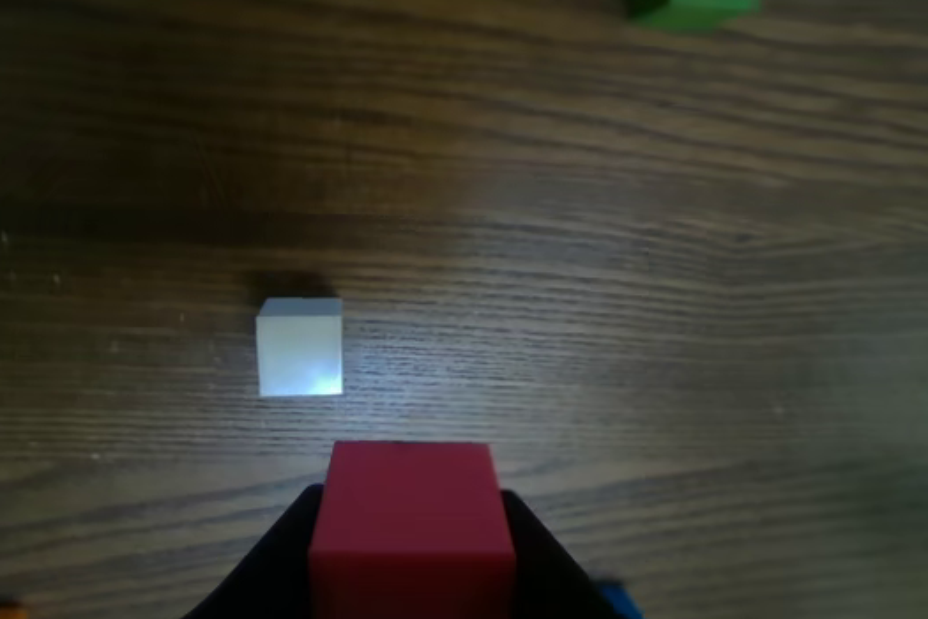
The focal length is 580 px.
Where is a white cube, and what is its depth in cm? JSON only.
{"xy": [299, 320], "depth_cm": 17.1}
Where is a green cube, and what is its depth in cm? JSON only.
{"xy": [684, 16], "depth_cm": 17.6}
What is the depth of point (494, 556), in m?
0.077
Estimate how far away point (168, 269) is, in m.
0.191
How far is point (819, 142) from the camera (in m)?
0.206
